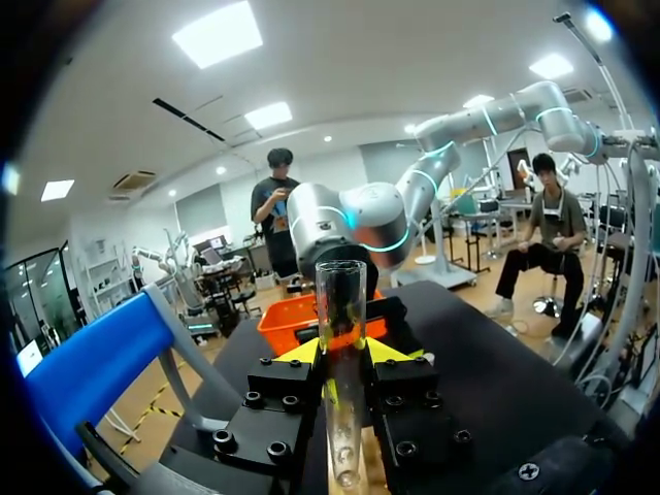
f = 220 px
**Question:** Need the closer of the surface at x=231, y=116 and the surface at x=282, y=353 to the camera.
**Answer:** The surface at x=282, y=353.

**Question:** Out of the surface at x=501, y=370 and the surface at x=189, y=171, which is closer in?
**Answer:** The surface at x=501, y=370.

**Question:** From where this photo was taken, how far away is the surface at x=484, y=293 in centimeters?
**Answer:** 186cm.

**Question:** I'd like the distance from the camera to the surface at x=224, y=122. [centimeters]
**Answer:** 222cm.

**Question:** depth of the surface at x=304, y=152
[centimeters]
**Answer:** 457cm.

